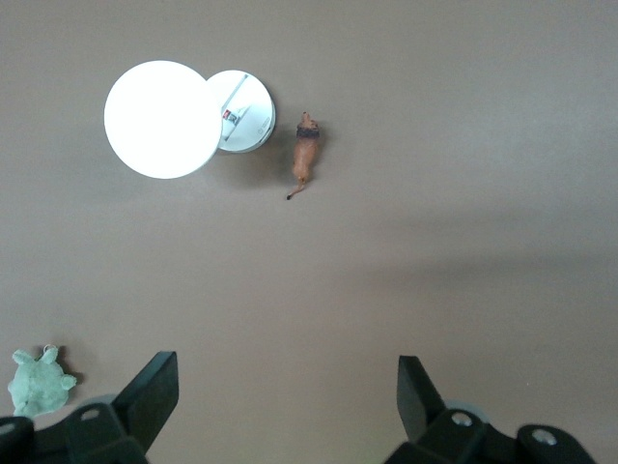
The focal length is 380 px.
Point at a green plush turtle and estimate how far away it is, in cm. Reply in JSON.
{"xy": [39, 382], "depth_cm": 62.0}
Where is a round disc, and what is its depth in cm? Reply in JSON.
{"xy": [159, 118], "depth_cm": 37.6}
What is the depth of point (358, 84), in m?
0.578
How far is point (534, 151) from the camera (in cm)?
58.5
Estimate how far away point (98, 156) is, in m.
0.602
